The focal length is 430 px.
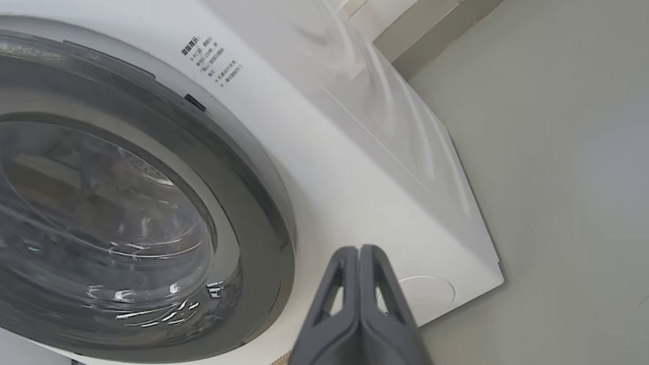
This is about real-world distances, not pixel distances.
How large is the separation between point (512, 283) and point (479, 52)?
60.9 cm

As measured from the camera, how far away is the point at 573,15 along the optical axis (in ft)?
2.63

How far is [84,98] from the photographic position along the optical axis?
0.34 metres

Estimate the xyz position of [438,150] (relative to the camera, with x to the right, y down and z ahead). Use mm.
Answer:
(174, -50, 654)

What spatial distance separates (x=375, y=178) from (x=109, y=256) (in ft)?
1.21

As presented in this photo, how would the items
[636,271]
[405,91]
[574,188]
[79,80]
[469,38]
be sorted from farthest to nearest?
1. [469,38]
2. [405,91]
3. [574,188]
4. [636,271]
5. [79,80]

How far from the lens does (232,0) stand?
1.233 feet

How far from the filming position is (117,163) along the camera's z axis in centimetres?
44.8

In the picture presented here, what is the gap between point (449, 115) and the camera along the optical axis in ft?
2.97

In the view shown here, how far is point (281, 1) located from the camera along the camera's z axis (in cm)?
46.9

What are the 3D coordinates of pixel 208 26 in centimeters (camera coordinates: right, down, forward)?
(-9.1, -12.2, 34.1)

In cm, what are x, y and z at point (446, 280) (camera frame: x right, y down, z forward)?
(15.2, 12.3, 53.1)

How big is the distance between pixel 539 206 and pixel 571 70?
281mm

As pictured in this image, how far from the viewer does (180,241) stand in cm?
52.8

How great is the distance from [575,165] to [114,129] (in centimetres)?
57.5

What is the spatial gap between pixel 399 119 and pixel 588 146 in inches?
10.86

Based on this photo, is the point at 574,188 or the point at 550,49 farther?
the point at 550,49

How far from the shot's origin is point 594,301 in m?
0.46

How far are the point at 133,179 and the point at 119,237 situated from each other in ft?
0.37

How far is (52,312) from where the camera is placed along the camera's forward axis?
55.4 cm

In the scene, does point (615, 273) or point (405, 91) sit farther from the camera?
point (405, 91)

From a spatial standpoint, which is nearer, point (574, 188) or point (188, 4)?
point (188, 4)

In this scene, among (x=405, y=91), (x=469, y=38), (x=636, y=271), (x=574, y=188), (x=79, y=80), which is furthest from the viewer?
(x=469, y=38)
